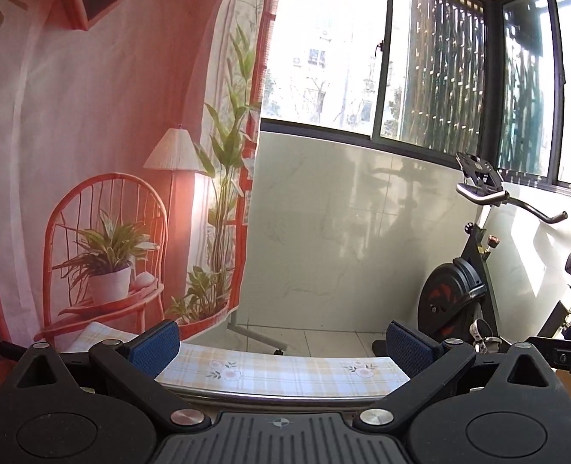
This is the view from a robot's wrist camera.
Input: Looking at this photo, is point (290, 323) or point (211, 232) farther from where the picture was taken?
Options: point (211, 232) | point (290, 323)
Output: point (290, 323)
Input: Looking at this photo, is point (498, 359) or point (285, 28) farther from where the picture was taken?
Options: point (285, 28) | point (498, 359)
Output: point (285, 28)
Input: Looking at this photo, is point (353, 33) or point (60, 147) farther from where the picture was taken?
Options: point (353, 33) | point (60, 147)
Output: point (353, 33)
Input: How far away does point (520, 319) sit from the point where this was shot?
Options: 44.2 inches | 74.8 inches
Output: 44.2 inches
